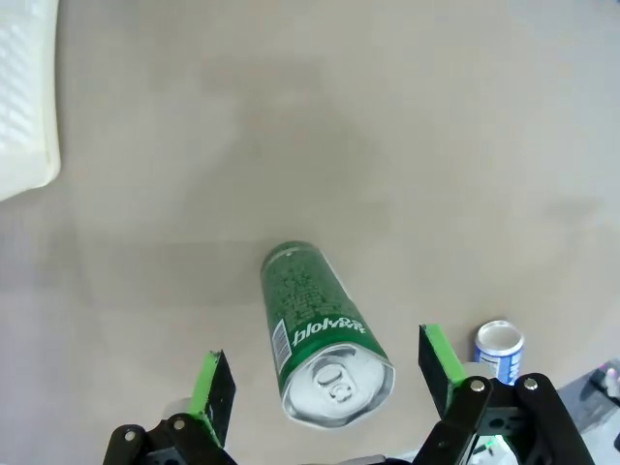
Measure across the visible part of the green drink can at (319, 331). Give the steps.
Physical span ≈ 4.8 cm
Endpoints: (274, 360), (357, 308)
Apparent span = √((357 - 274)² + (360 - 308)²) = 98 px
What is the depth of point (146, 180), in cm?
22.5
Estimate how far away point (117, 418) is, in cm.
28.3
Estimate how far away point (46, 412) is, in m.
0.265
